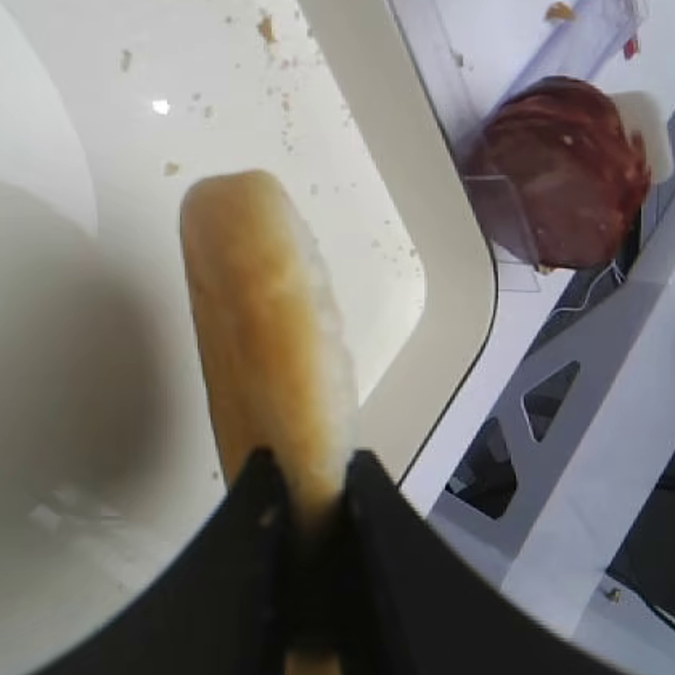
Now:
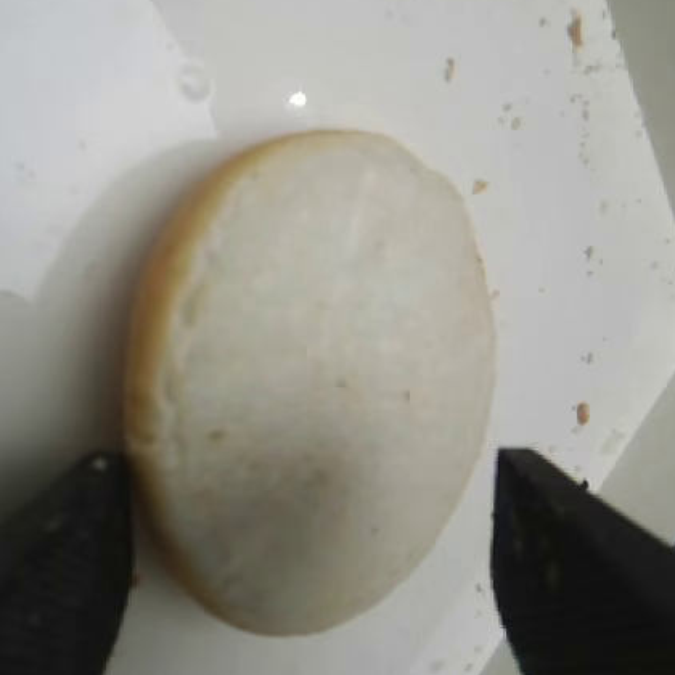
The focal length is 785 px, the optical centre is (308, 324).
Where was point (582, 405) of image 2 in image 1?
hidden
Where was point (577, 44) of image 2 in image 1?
[270, 41]
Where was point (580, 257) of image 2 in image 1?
hidden
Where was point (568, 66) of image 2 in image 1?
[261, 61]
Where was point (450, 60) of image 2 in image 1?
[127, 52]
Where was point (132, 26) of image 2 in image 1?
out of view
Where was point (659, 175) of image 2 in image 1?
[373, 162]
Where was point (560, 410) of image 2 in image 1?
hidden
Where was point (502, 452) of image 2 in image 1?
on the gripper
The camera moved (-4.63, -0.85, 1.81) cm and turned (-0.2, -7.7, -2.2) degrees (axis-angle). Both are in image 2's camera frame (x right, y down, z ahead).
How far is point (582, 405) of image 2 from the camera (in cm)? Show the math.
Same point in image 1: hidden, so can't triangulate
Depth ≈ 22.8 cm
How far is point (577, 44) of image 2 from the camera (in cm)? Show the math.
Same point in image 1: (270, 41)
Lens distortion: small
Without the rotation = (270, 41) rotated by (0.2, 7.7, 2.2) degrees = (387, 38)
Disparity in x = 387 − 577 = -190 px
Pixels from centre = 387 − 308 = 79 px
Depth = (focal length × move right − pixels from centre × move ahead) ÷ disparity = (785 × (-4.63) − 79 × 1.81) ÷ (-190) = (-3634.55 − 142.99) ÷ (-190) = -3777.54 ÷ (-190) = 19.9 cm
